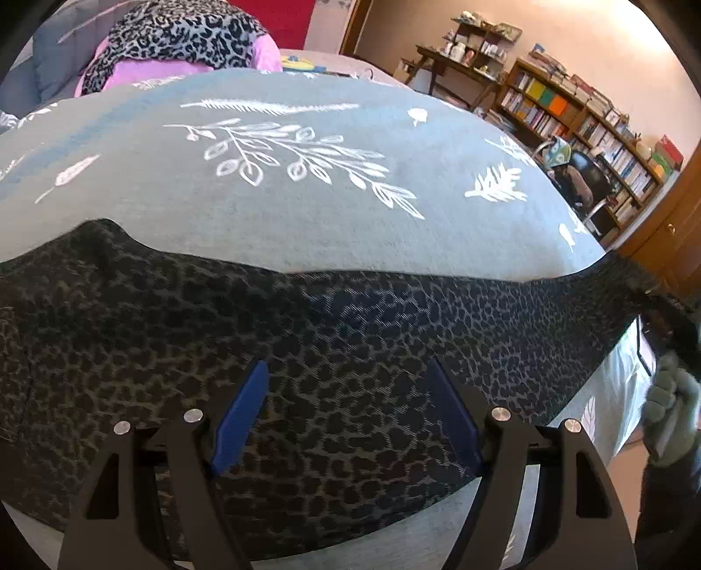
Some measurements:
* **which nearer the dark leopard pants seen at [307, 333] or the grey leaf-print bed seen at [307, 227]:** The dark leopard pants
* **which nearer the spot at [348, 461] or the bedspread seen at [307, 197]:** The spot at [348, 461]
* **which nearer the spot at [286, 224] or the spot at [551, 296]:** The spot at [286, 224]
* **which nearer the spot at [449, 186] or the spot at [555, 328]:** The spot at [555, 328]
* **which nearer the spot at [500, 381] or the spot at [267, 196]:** The spot at [500, 381]
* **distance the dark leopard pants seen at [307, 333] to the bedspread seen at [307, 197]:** 14.9 centimetres
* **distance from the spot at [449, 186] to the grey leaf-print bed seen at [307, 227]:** 24.4 centimetres
